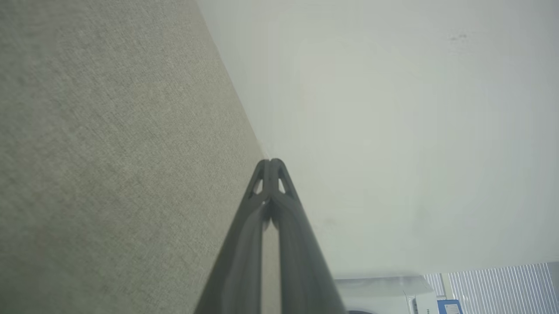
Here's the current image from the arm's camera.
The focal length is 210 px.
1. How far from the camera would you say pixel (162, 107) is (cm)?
19.8
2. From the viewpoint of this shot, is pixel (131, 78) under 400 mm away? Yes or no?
yes
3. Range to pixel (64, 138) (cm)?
12.2
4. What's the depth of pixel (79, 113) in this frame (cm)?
13.1
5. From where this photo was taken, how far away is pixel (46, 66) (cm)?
11.7
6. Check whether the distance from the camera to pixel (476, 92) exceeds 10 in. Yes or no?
yes
